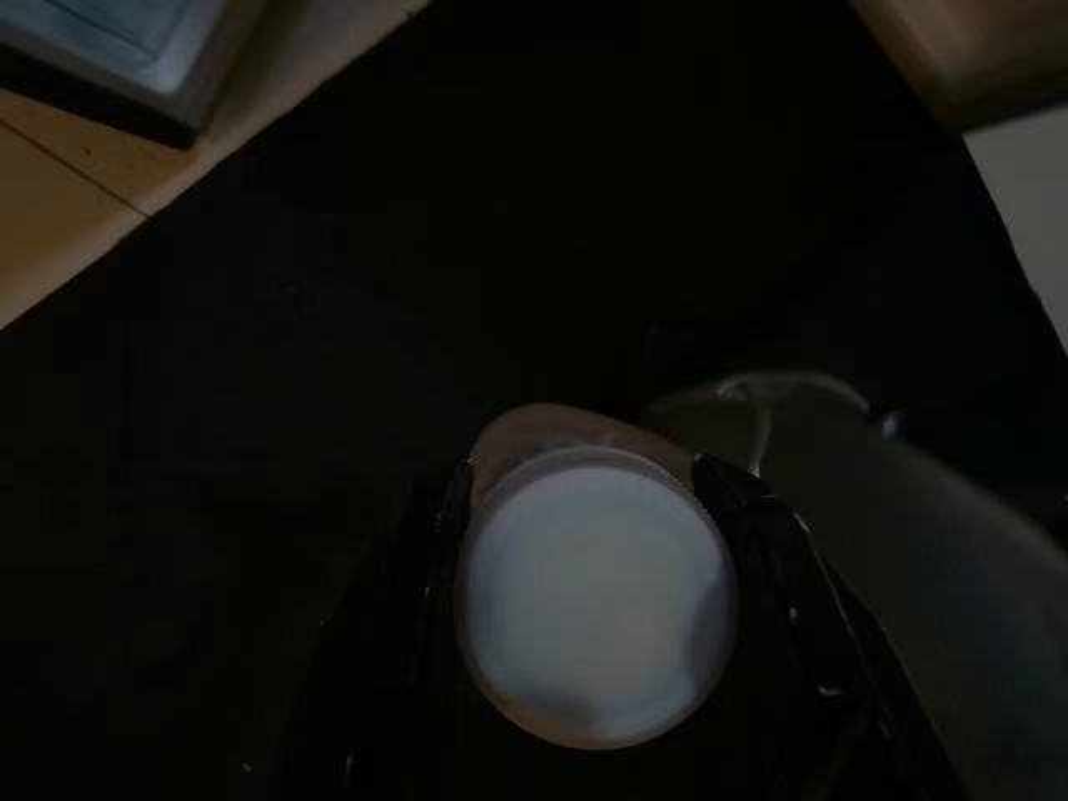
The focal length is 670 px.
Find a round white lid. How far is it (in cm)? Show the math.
Pixel: (594, 588)
Edge pixels: (595, 448), (595, 748)
Apparent size = 748 − 448 = 300 px
Physical size ≈ 3.7 cm
Depth = focal length × physical size ÷ apparent size = 670 × 3.7 ÷ 300 = 8.3 cm
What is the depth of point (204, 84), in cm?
48.3
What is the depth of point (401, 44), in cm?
52.1
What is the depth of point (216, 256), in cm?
53.1
